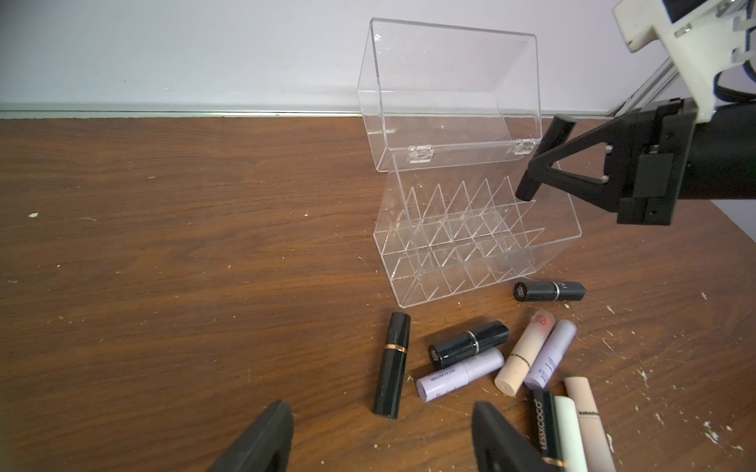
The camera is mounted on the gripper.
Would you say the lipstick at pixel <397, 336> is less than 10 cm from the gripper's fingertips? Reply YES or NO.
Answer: NO
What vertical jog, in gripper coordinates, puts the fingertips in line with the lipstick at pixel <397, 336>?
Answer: 7.2 cm down
